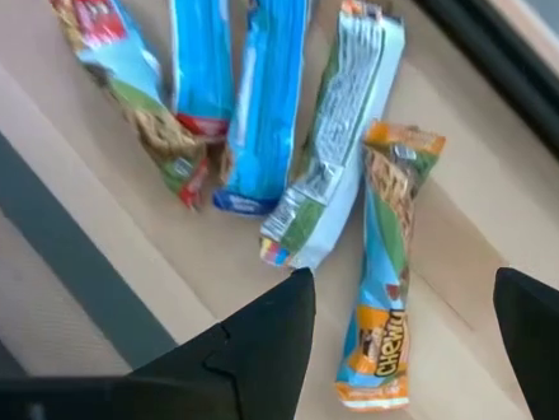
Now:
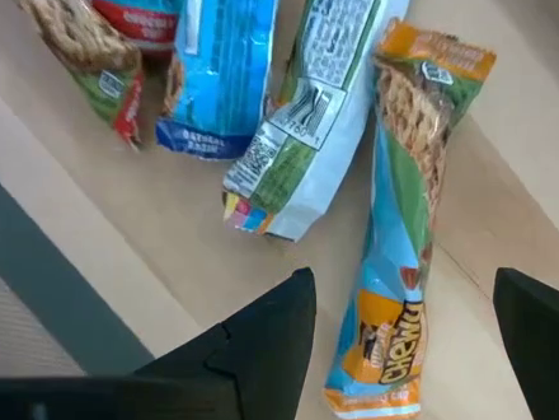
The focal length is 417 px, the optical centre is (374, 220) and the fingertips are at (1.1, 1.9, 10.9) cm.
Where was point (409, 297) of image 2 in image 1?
[394, 306]
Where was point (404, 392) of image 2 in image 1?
[395, 387]
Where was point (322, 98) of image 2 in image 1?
[328, 171]
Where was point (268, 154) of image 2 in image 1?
[292, 210]
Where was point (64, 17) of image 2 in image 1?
[156, 125]
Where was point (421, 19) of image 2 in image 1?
[392, 118]
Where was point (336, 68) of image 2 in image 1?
[337, 151]
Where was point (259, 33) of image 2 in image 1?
[285, 130]
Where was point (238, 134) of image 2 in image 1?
[269, 198]
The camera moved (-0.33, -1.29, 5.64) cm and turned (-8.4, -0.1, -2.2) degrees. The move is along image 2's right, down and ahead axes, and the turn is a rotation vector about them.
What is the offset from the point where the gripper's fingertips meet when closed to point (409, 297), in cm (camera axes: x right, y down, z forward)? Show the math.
Same point in image 1: (394, 306)
Lens distortion: small
With the camera's turn undone = (394, 306) rotated by (8.4, 0.1, 2.2) degrees = (392, 244)
Shift in y = 244 - 297 = -53 px
Pixels from centre = 244 - 220 = 24 px
Depth = (focal length × move down - pixels from centre × move ahead) / shift = (417 × (-1.29) - 24 × 5.64) / (-53) = (-537.93 - 135.36) / (-53) = -673.29 / (-53) = 12.7 cm
Right of the camera = (x - centre x) × depth / focal length = (409 - 374) × 12.7 / 417 = 1.1 cm
Down from the camera = (y - centre y) × depth / focal length = (297 - 220) × 12.7 / 417 = 2.3 cm
Offset = (right, down, depth) - fingertips = (1.1, 2.3, 12.7) - (1.1, 1.9, 10.9) = (0.0, 0.4, 1.8) cm
If I closed now, would that point be between the fingertips? maybe
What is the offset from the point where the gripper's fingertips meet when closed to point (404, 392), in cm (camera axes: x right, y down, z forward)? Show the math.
Same point in image 1: (395, 387)
Lens distortion: small
With the camera's turn undone = (395, 387) rotated by (8.4, 0.1, 2.2) degrees = (390, 320)
Shift in y = 320 - 392 = -72 px
Pixels from centre = 320 - 220 = 100 px
Depth = (focal length × move down - pixels from centre × move ahead) / shift = (417 × (-1.29) - 100 × 5.64) / (-72) = (-537.93 - 564) / (-72) = -1101.93 / (-72) = 15.3 cm
Right of the camera = (x - centre x) × depth / focal length = (404 - 374) × 15.3 / 417 = 1.1 cm
Down from the camera = (y - centre y) × depth / focal length = (392 - 220) × 15.3 / 417 = 6.3 cm
Offset = (right, down, depth) - fingertips = (1.1, 6.3, 15.3) - (1.1, 1.9, 10.9) = (0.0, 4.4, 4.4) cm
If I closed now, would that point be between the fingertips? no
